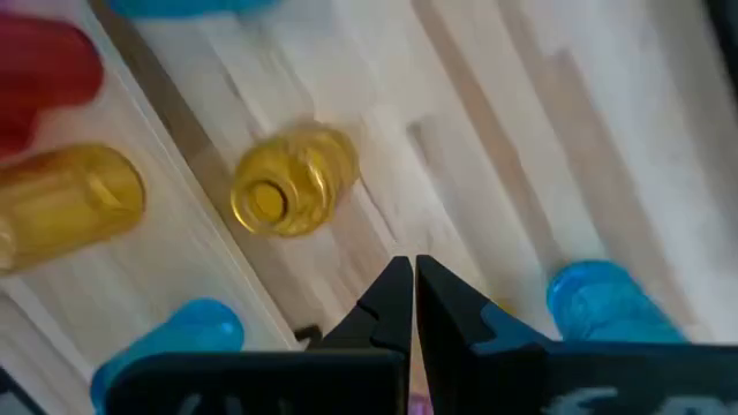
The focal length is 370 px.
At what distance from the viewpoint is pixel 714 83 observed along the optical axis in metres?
0.23

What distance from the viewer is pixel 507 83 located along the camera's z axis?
9.62 inches

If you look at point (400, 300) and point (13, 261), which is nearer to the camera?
point (400, 300)

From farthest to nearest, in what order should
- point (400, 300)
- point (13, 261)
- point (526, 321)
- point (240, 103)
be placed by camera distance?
point (526, 321)
point (240, 103)
point (13, 261)
point (400, 300)

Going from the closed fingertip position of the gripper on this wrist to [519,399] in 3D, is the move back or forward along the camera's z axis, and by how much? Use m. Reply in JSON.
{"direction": "back", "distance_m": 0.066}

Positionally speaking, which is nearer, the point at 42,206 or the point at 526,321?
the point at 42,206

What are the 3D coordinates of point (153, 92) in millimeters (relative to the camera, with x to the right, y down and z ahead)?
(-172, -89, 287)

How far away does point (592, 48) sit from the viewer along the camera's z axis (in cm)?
23.0

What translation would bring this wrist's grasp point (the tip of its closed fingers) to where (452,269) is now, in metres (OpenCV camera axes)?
(0.050, 0.030, 0.187)

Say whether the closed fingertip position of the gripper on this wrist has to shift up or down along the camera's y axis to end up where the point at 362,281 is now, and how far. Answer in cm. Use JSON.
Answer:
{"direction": "down", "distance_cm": 4.3}

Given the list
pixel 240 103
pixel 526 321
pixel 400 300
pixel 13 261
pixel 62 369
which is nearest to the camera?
pixel 400 300

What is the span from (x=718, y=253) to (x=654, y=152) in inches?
3.50

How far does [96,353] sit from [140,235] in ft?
0.46

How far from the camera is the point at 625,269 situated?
0.890ft

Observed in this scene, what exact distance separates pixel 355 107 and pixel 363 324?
0.22 metres

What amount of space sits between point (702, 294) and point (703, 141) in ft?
0.38

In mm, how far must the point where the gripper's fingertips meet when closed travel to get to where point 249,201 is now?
119

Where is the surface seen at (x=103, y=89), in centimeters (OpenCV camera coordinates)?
(-17.9, -7.8, 24.3)

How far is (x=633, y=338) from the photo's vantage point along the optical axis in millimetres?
202

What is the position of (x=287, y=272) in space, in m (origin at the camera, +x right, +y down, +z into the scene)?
(-0.076, 0.056, 0.323)

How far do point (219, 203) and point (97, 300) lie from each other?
0.13 metres

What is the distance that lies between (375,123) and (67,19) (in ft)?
0.67

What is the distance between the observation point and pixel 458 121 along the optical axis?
0.846 ft

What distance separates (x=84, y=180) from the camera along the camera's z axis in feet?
0.74

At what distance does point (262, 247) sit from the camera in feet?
1.04

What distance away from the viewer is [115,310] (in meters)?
0.31

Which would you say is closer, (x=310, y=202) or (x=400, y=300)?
(x=400, y=300)
